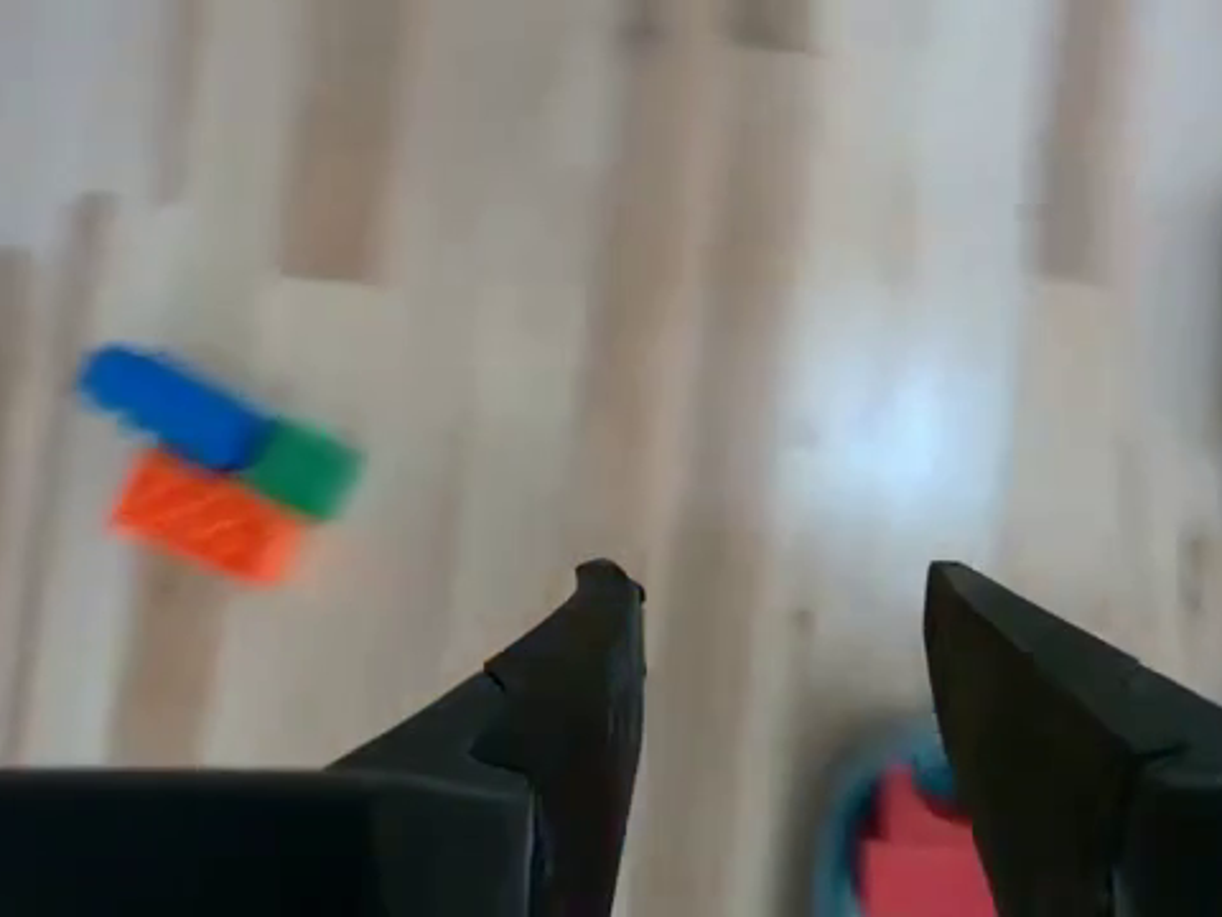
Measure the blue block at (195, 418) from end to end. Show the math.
Actual size ≈ 7.0 cm
Edges: (89, 358), (255, 453)
Size in the image = √((255 - 89)² + (453 - 358)²) = 191 px
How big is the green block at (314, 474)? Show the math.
Actual size ≈ 3.6 cm
Edges: (263, 448), (349, 492)
Size in the image = √((349 - 263)² + (492 - 448)²) = 97 px
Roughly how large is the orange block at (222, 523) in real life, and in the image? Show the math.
Actual size ≈ 6.8 cm
Edges: (126, 485), (296, 553)
Size in the image = √((296 - 126)² + (553 - 485)²) = 183 px
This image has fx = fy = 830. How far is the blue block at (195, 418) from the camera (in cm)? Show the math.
Depth = focal length · actual size / size in the image = 830 · 7.0 / 191 = 30.4 cm
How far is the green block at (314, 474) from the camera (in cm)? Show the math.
Depth = focal length · actual size / size in the image = 830 · 3.6 / 97 = 30.8 cm
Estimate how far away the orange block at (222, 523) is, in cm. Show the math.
Depth = focal length · actual size / size in the image = 830 · 6.8 / 183 = 30.8 cm
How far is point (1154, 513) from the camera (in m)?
0.33
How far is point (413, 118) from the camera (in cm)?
34.1
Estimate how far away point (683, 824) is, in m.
0.33
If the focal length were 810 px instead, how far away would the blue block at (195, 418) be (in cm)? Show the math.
Depth = focal length · actual size / size in the image = 810 · 7.0 / 191 = 29.7 cm
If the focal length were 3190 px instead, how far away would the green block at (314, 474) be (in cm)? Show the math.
Depth = focal length · actual size / size in the image = 3190 · 3.6 / 97 = 118.4 cm
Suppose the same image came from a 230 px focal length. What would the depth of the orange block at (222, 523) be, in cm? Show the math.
Depth = focal length · actual size / size in the image = 230 · 6.8 / 183 = 8.5 cm
